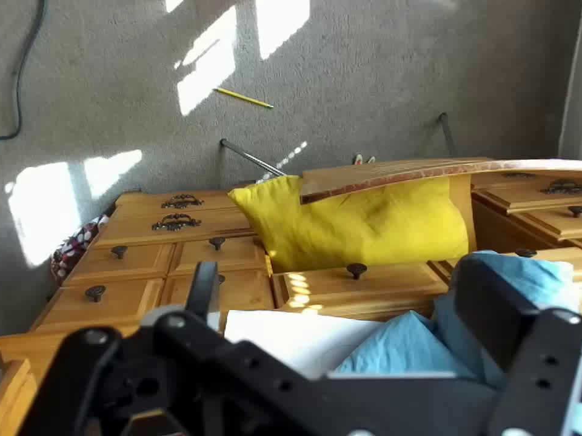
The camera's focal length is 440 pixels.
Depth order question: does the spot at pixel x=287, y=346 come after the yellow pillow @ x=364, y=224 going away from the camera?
nope
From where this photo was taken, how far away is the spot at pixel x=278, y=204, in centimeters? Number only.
82.5
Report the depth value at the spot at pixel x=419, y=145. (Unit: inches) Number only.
54.3
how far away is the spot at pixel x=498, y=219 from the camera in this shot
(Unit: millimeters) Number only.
957
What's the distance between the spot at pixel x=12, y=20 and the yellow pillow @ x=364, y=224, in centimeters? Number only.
102.3
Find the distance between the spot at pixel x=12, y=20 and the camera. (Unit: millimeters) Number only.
1085
